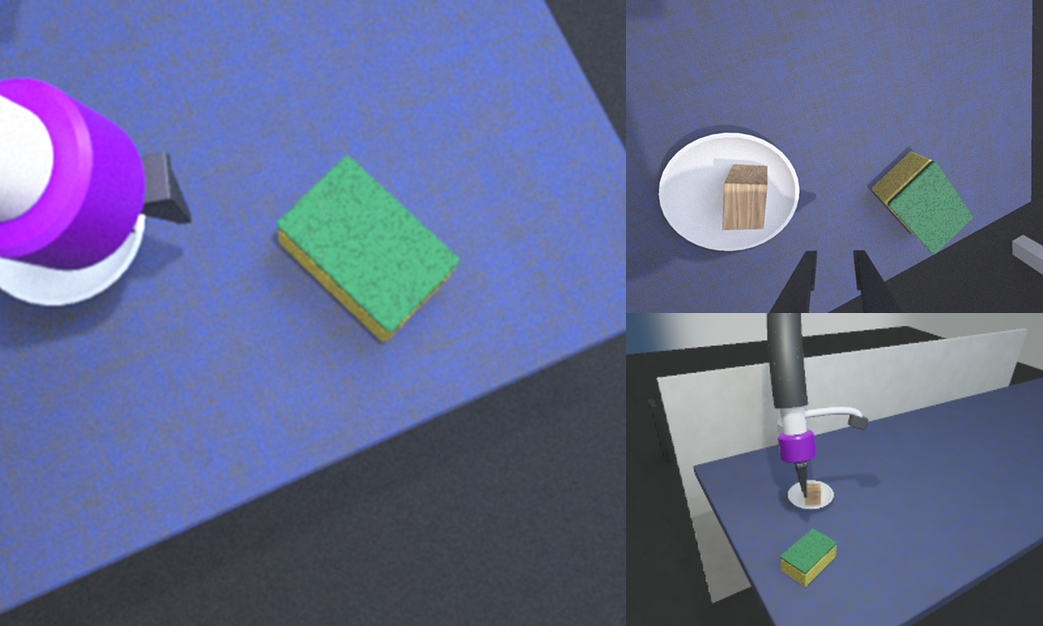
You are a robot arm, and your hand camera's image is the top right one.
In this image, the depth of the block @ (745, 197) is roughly 0.154 meters.
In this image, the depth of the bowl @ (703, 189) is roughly 0.187 meters.
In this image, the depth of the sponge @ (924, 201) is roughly 0.212 meters.
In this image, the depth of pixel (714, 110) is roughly 0.177 meters.
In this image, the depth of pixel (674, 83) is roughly 0.164 meters.
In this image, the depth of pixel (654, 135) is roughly 0.170 meters.
